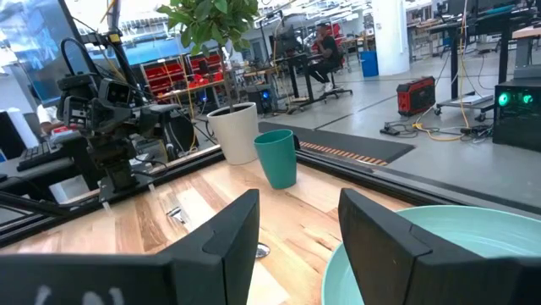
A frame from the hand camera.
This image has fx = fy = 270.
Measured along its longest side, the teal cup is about 12 cm.
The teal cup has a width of 7 cm.
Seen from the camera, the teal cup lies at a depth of 50 cm.
